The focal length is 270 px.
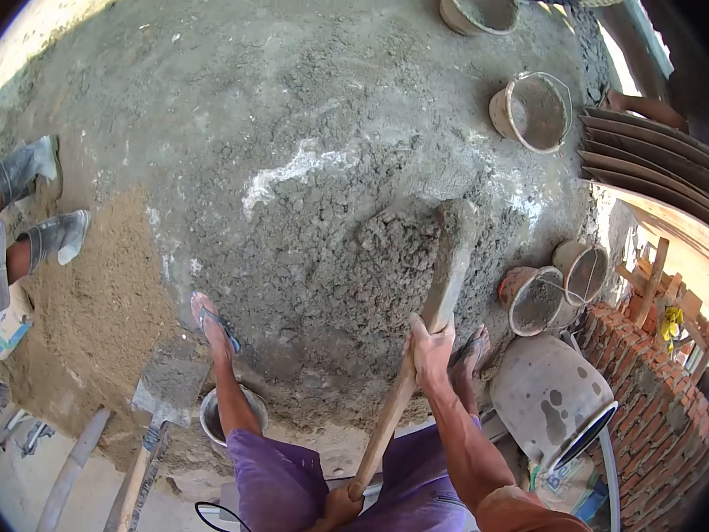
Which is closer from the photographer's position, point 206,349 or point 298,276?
point 298,276

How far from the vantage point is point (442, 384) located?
403 millimetres

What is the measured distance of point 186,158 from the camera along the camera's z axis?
2.029ft

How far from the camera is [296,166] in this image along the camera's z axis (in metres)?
0.618

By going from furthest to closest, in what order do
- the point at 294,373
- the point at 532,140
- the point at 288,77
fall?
the point at 294,373, the point at 532,140, the point at 288,77

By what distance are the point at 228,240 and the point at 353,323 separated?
0.408 m

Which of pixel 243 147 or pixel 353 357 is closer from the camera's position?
pixel 243 147

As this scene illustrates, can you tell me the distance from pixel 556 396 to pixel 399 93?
992 mm

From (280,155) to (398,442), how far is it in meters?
0.781

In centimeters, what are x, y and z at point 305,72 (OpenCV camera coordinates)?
(-12.2, -50.6, 57.3)

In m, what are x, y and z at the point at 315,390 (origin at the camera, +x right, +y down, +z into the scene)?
(-0.146, 0.474, 0.956)

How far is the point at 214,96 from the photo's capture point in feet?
1.868

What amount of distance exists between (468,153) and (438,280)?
462 mm

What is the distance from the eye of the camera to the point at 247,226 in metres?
0.662

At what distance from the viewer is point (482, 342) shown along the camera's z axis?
882 mm

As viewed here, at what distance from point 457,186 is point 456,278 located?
0.393 metres

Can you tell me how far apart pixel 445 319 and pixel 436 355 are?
65 millimetres

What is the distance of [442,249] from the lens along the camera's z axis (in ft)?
1.561

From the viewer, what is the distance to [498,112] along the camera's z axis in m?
0.598

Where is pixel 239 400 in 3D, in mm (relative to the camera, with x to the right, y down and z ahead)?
(-304, 354, 613)

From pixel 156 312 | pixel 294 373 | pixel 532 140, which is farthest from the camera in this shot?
pixel 294 373

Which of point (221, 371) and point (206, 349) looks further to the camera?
point (206, 349)

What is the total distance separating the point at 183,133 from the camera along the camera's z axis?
594 millimetres
